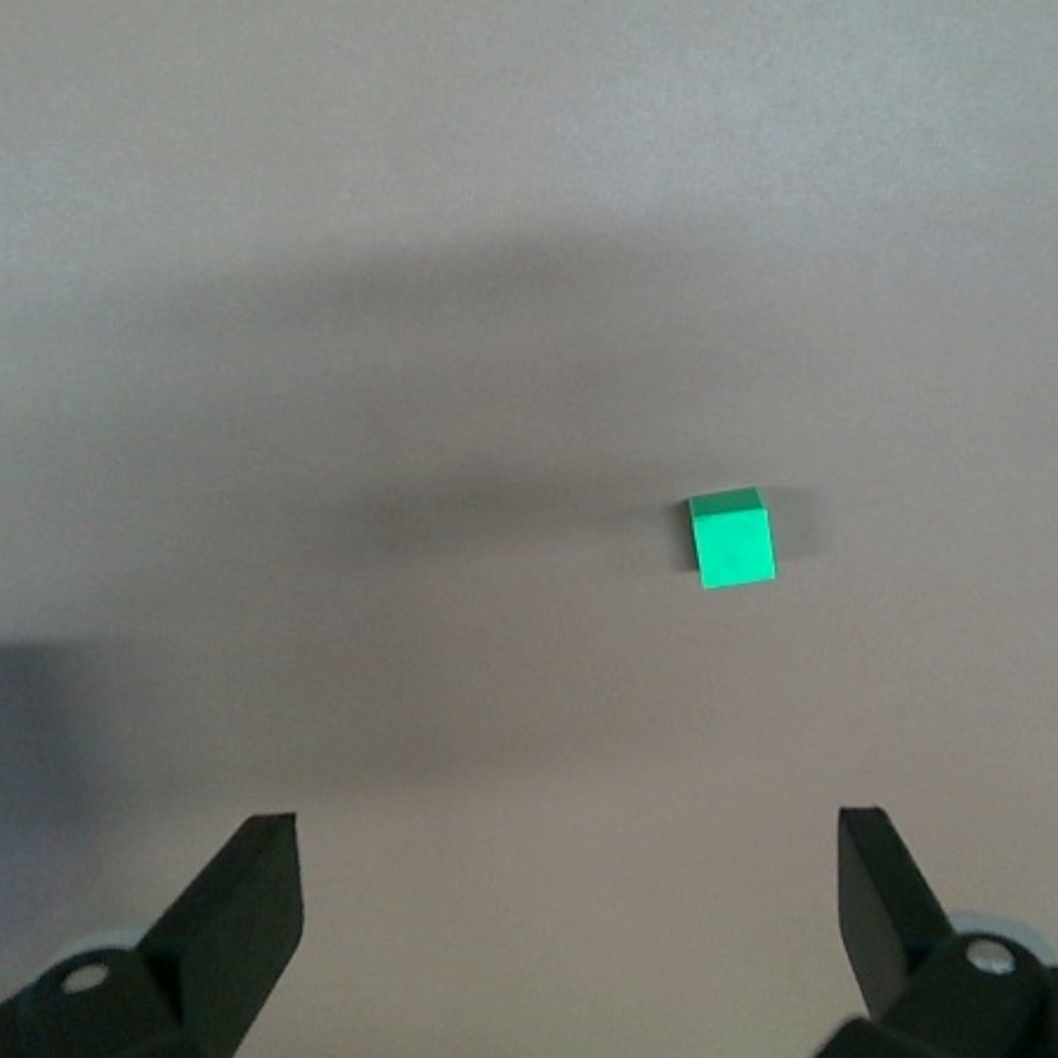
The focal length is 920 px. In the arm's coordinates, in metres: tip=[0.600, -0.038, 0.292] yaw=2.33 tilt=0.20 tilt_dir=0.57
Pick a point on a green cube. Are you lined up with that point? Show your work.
Green cube: pixel (733, 527)
Where the gripper would land: (624, 430)
Error right in the picture ≈ 0.051 m
Error up in the picture ≈ -0.039 m
Picture right, in the arm's axes = (cos(yaw), sin(yaw)) = (cos(2.33), sin(2.33)) = (-0.688, 0.725)
Picture up, in the arm's axes = (-sin(yaw), cos(yaw)) = (-0.725, -0.688)
Move = error right × picture right + error up × picture up = 0.051 × (-0.688, 0.725) + (-0.039) × (-0.725, -0.688) = (-0.007, 0.064) m
Target = tip + move = (0.600, -0.038) + (-0.007, 0.064) = (0.593, 0.026) m
Distance to move = √((-0.007)² + 0.064²) = 0.064 m
Lined up (within 0.02 m)? 0.064 ≥ 0.02, so no
